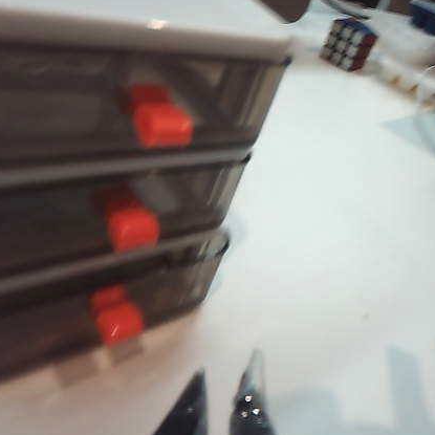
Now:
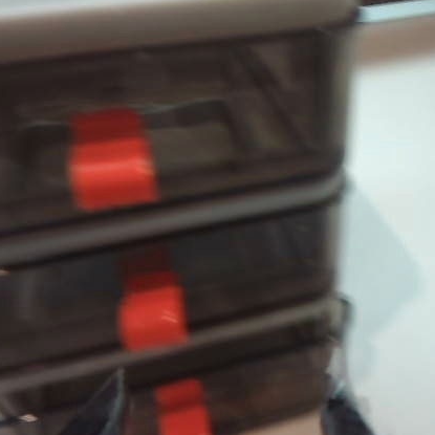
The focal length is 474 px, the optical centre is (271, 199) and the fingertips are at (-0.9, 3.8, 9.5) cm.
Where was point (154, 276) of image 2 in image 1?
[130, 202]
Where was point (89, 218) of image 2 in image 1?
[99, 156]
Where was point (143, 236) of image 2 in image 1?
[132, 172]
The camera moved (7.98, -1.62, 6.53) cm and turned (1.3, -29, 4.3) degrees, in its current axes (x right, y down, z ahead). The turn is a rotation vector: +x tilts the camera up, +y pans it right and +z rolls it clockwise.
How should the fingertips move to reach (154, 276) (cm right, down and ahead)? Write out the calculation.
Same point in image 1: (130, 202)
Lens distortion: small
Corrected for the turn = (130, 202) rotated by (-1.3, 29, -4.3) degrees = (376, 214)
Disparity in x = 376 − 154 = 222 px
Pixels from centre = 376 − 271 = 105 px
Depth = (focal length × move right − pixels from centre × move ahead) ÷ disparity = (474 × 7.98 − 105 × 6.53) ÷ 222 = (3782.52 − 685.65) ÷ 222 = 3096.87 ÷ 222 = 13.9 cm
Right of the camera = (x − centre x) × depth ÷ focal length = (154 − 271) × 13.9 ÷ 474 = -3.4 cm
Down from the camera = (y − centre y) × depth ÷ focal length = (276 − 199) × 13.9 ÷ 474 = 2.3 cm
From the fingertips = (right, down, depth) − fingertips = (-3.4, 2.3, 13.9) − (-0.9, 3.8, 9.5) = (-2.5, -1.5, 4.4) cm
Between the fingers? no
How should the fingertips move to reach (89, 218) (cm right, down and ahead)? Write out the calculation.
Same point in image 1: (99, 156)
Lens distortion: small
Corrected for the turn = (99, 156) rotated by (-1.3, 29, -4.3) degrees = (344, 172)
Disparity in x = 344 − 89 = 255 px
Pixels from centre = 344 − 271 = 73 px
Depth = (focal length × move right − pixels from centre × move ahead) ÷ disparity = (474 × 7.98 − 73 × 6.53) ÷ 255 = (3782.52 − 476.69) ÷ 255 = 3305.83 ÷ 255 = 13.0 cm
Right of the camera = (x − centre x) × depth ÷ focal length = (89 − 271) × 13.0 ÷ 474 = -5.0 cm
Down from the camera = (y − centre y) × depth ÷ focal length = (218 − 199) × 13.0 ÷ 474 = 0.5 cm
From the fingertips = (right, down, depth) − fingertips = (-5.0, 0.5, 13.0) − (-0.9, 3.8, 9.5) = (-4.1, -3.3, 3.5) cm
Between the fingers? no
